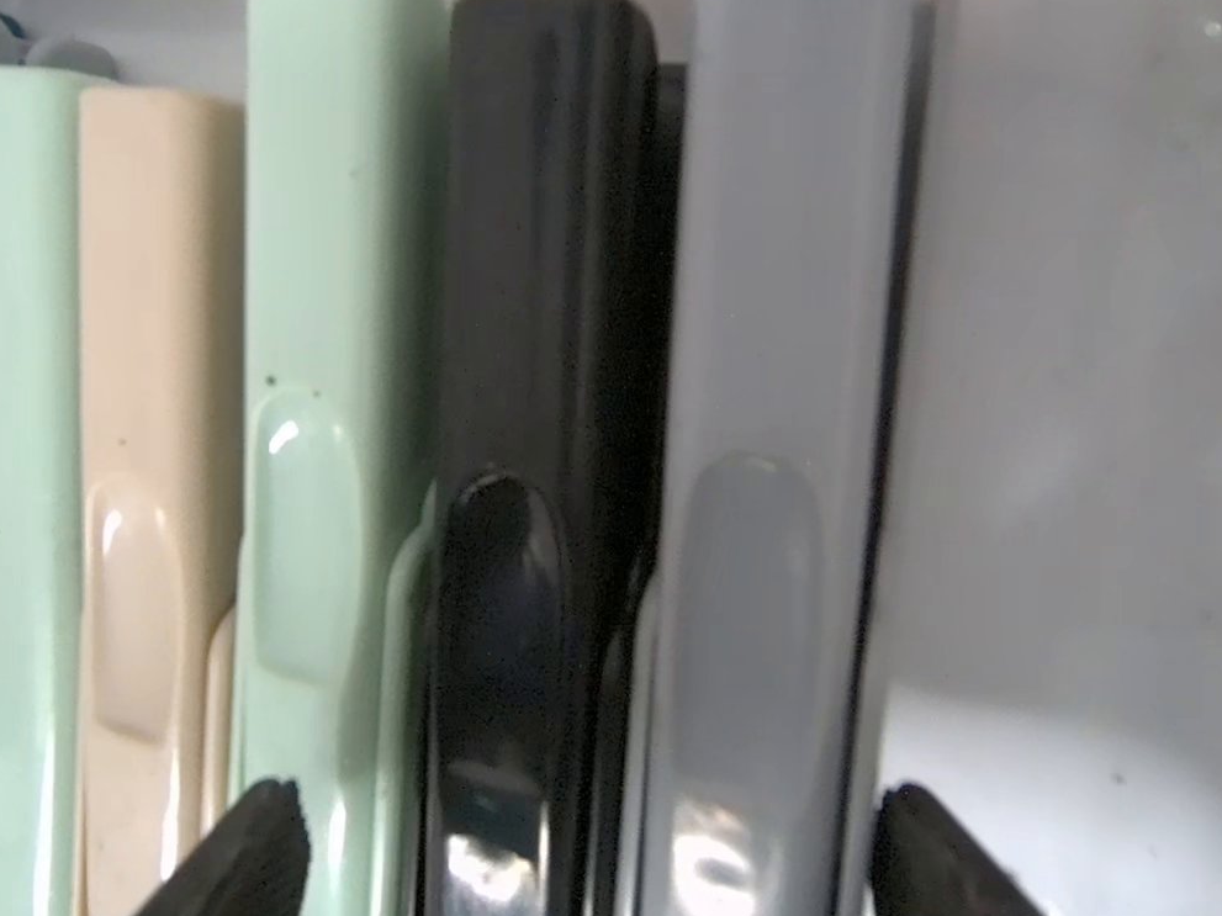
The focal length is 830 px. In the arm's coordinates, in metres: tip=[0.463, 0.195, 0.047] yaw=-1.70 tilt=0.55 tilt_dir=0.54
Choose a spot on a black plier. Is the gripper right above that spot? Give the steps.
Black plier: pixel (535, 241)
Going straight down, the gripper lands at: (584, 818)
Error right in the image ≈ -0.002 m
Error up in the image ≈ 0.061 m
Image right, in the arm's axes = (cos(yaw), sin(yaw)) = (cos(-1.70), sin(-1.70)) = (-0.129, -0.992)
Image up, in the arm's axes = (-sin(yaw), cos(yaw)) = (0.992, -0.129)
Move = error right · image right + error up · image up = -0.002 · (-0.129, -0.992) + 0.061 · (0.992, -0.129) = (0.061, -0.006) m
Target = tip + move = (0.463, 0.195) + (0.061, -0.006) = (0.524, 0.189) m
Length of the move = √(0.061² + (-0.006)²) = 0.061 m
Lined up (within 0.02 m)? 0.061 ≥ 0.02, so no
